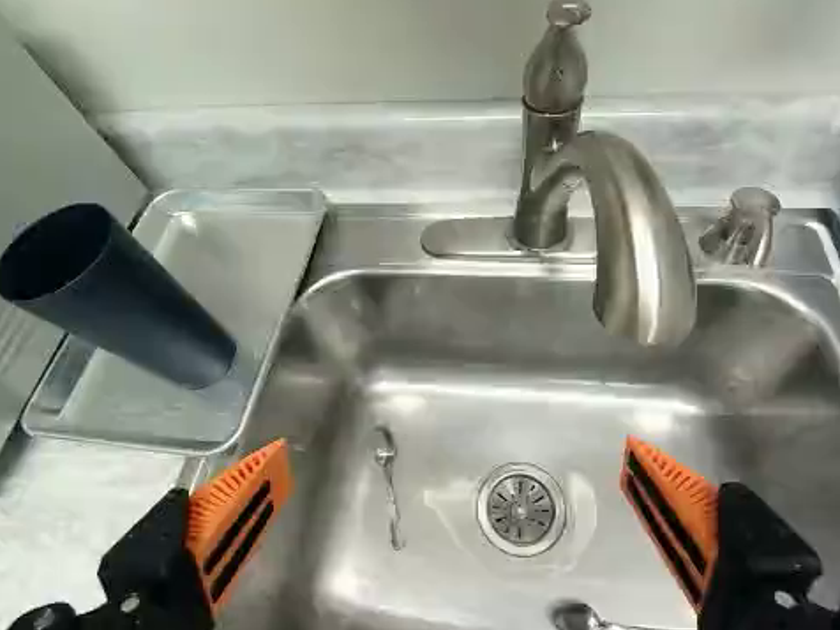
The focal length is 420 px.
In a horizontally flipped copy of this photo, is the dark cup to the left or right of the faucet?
right
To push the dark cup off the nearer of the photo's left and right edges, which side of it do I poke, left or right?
right
